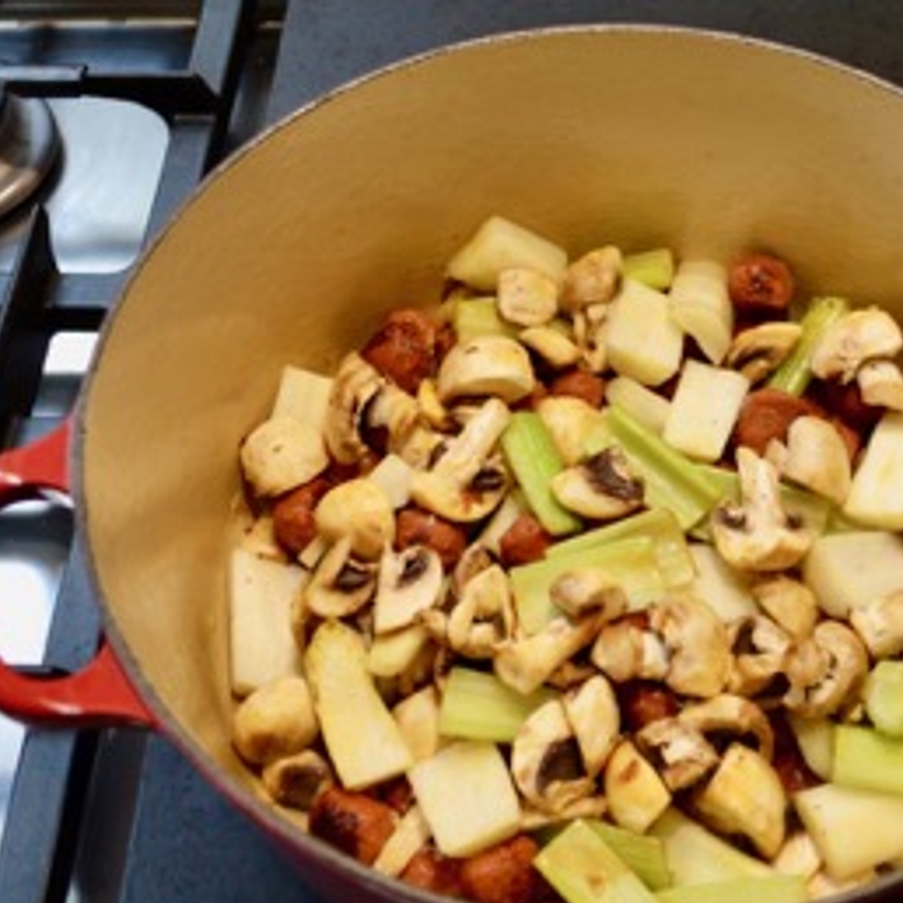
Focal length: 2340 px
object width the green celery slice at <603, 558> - 2.0 cm
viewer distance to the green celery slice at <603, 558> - 62.6 cm
